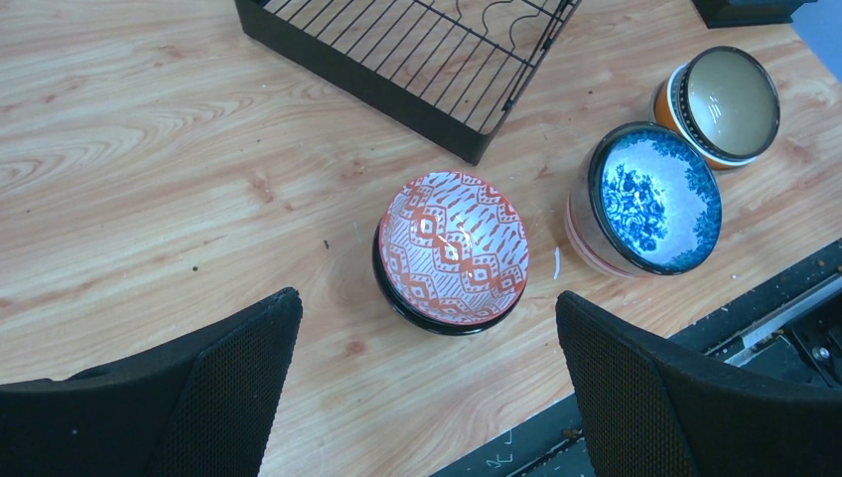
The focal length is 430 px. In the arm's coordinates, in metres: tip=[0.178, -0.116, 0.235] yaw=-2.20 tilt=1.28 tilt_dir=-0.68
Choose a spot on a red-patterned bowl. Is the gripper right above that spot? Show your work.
Red-patterned bowl: at (451, 240)
Spot straight below the gripper: (383, 371)
Offset right in the picture ~ 0.048 m
Offset up in the picture ~ 0.103 m
Picture right, in the arm's axes = (cos(yaw), sin(yaw)) = (cos(-2.20), sin(-2.20)) = (-0.589, -0.808)
Picture up, in the arm's axes = (-sin(yaw), cos(yaw)) = (0.808, -0.589)
Move = offset right * picture right + offset up * picture up = 0.048 * (-0.589, -0.808) + 0.103 * (0.808, -0.589) = (0.055, -0.099) m
Goal = tip + move = (0.178, -0.116) + (0.055, -0.099) = (0.233, -0.215) m
Length of the move = sqrt(0.055**2 + (-0.099)**2) = 0.113 m
Lined up (within 0.02 m)? 0.113 >= 0.02, so no
